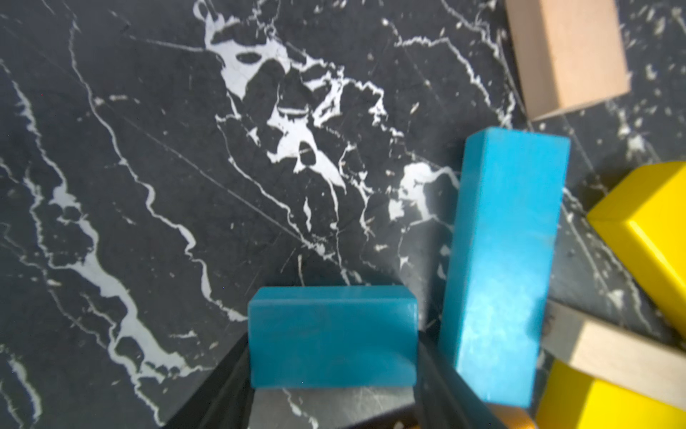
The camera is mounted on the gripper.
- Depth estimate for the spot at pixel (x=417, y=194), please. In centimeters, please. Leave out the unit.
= 10
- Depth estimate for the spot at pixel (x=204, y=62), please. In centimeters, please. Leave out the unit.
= 10
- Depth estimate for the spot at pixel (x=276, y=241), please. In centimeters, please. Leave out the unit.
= 10
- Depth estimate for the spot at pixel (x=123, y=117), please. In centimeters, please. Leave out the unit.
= 10
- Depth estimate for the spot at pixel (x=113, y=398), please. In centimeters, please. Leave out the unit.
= 10
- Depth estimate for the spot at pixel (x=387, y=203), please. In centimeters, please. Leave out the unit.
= 10
